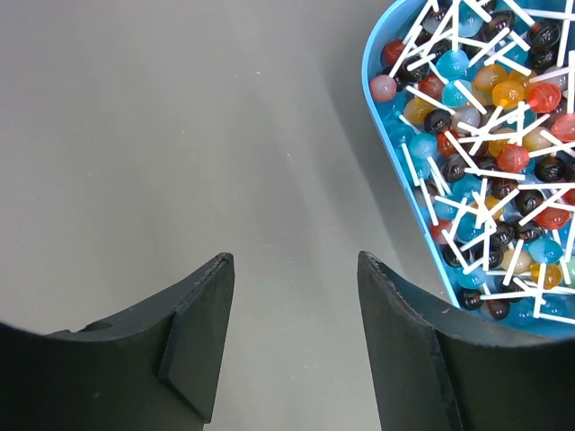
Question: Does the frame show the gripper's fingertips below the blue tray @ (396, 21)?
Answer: yes

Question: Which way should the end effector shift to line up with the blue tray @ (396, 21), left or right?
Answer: right

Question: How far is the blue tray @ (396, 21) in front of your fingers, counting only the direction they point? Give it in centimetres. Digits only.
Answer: 10.8

